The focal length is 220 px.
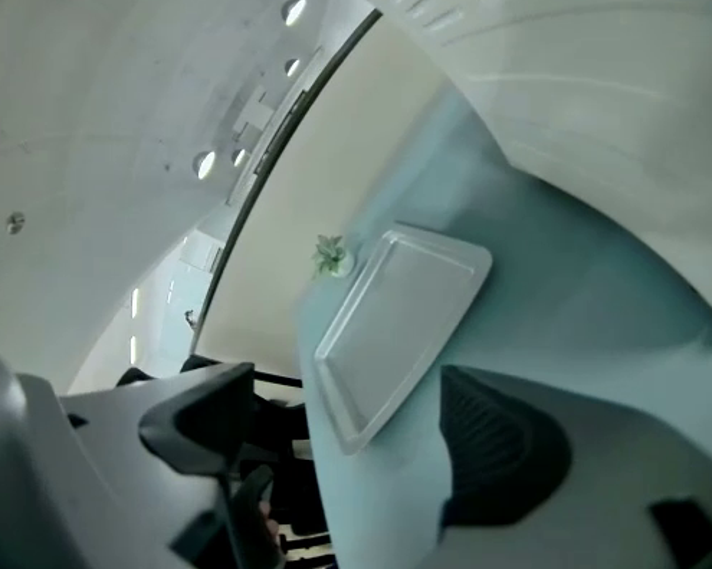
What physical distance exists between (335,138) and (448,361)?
1.624 ft

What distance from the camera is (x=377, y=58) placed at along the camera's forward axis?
1.137ft

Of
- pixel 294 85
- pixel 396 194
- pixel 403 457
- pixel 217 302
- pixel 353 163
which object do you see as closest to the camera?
pixel 403 457

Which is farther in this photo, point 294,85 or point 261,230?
point 294,85

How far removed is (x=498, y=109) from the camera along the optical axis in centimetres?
12.7

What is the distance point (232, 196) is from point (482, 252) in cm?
662.4

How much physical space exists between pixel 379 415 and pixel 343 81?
62.9 cm

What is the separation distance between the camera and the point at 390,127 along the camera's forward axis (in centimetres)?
44.9

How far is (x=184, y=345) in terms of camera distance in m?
4.227

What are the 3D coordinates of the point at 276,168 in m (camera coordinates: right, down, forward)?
(-0.183, -0.266, 0.439)

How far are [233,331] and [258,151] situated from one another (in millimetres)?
6181

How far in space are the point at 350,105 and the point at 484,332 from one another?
0.519 metres

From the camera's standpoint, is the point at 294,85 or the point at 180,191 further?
the point at 294,85

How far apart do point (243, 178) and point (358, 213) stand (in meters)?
6.294

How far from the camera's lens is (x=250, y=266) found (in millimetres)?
554

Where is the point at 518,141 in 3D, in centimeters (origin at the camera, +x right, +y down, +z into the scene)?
(15.0, -12.5, 14.6)

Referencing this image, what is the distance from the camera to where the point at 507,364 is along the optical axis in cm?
17.1

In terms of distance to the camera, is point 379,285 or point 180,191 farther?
point 180,191

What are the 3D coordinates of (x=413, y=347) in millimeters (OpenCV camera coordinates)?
(71, 78, 262)

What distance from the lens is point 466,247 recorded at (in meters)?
0.233

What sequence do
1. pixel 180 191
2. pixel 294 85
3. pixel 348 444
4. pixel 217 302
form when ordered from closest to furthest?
pixel 348 444, pixel 217 302, pixel 180 191, pixel 294 85

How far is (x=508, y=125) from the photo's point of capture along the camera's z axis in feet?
0.449

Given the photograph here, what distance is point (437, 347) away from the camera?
0.729 feet
